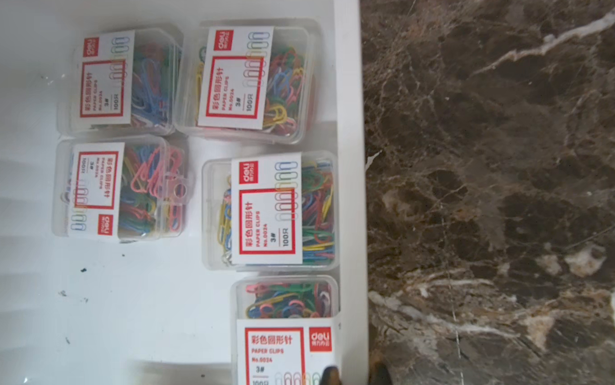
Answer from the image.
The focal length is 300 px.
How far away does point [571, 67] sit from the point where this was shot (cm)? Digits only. 12.9
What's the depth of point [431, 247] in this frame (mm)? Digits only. 144
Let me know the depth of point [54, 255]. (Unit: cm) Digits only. 21.9
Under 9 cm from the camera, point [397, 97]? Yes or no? no
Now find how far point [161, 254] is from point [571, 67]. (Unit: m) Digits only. 0.234
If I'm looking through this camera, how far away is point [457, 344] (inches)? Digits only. 5.3
